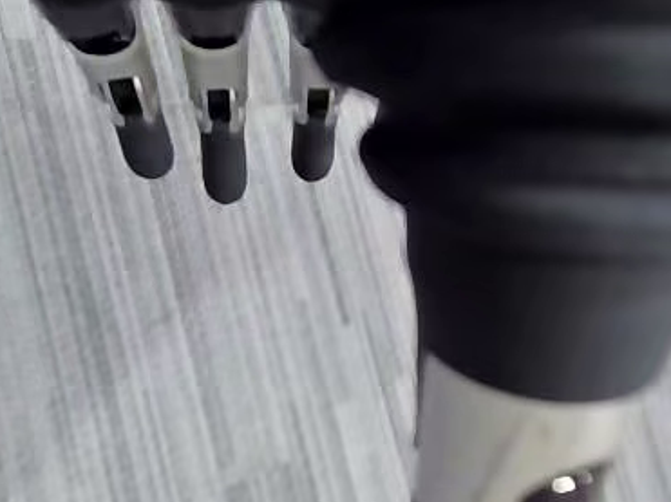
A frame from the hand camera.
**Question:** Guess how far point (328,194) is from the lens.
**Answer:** Looks like 0.807 m.

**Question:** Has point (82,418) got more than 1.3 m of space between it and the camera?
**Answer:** nope

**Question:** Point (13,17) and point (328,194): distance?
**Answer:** Roughly 0.449 m.

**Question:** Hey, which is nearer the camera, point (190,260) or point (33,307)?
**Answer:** Pretty sure it's point (33,307).

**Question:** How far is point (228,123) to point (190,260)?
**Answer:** That's roughly 0.518 m.

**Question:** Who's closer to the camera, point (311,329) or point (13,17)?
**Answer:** I'd say point (13,17).

